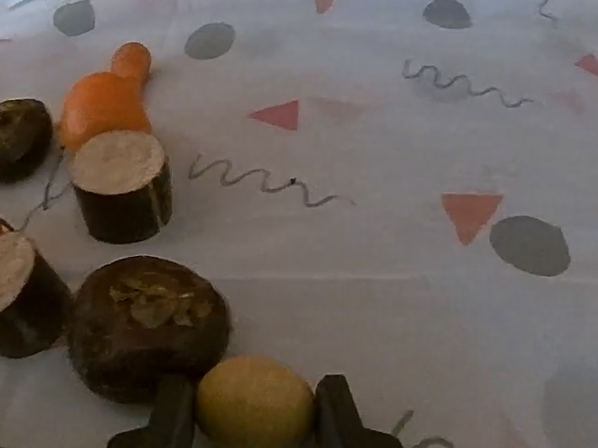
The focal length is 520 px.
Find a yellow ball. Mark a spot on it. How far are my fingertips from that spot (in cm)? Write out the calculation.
Where the fingertips would meet: pixel (256, 393), depth ≈ 12.9 cm
Yellow ball: pixel (253, 406), depth ≈ 10.9 cm
Forward = object depth − fingertip depth = 10.9 − 12.9 = -2.0 cm
Right of the fingertips ≈ -0.1 cm
Down from the fingertips ≈ -0.3 cm
Total distance = √(forward² + right² + down²) = √((-2.0)² + (-0.1)² + (-0.3)²) = 2.0 cm
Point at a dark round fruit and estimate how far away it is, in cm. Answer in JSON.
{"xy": [4, 144], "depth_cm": 20.2}
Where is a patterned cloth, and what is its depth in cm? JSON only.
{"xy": [584, 223], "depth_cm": 16.1}
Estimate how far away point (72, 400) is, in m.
0.137
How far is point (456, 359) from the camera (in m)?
0.135
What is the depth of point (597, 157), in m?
0.185
